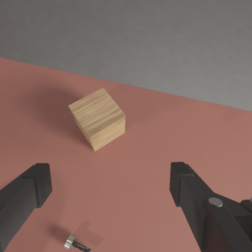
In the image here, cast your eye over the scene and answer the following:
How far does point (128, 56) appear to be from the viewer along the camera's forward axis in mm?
1193

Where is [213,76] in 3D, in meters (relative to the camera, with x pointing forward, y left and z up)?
(1.130, -0.551, 0.315)

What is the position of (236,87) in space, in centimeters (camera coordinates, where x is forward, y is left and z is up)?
(109.2, -68.0, 23.3)

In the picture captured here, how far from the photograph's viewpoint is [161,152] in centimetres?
17.2

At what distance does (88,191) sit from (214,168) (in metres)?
0.117

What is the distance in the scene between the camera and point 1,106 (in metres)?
0.192

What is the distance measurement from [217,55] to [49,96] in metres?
1.323

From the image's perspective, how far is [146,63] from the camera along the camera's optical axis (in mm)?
1170

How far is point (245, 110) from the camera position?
0.643ft

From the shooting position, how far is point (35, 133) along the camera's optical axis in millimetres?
178

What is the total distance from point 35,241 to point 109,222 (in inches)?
2.26

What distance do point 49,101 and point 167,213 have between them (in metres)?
0.163

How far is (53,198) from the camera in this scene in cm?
15.1

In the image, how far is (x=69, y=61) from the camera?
1.162 metres

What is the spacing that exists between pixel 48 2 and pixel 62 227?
181.3cm

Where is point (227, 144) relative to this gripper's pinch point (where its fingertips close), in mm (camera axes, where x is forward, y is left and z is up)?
(73, -110, 11)

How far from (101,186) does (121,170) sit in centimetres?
2.2

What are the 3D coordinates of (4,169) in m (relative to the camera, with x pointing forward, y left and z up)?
(0.161, 0.111, -0.039)

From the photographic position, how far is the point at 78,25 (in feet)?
4.377
